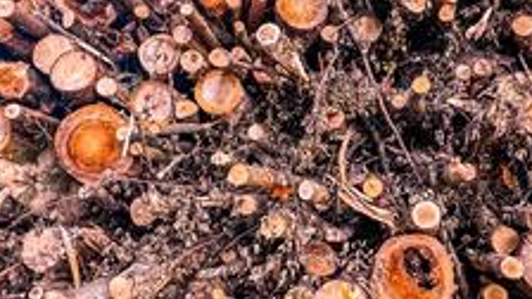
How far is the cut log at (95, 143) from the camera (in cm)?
220.3
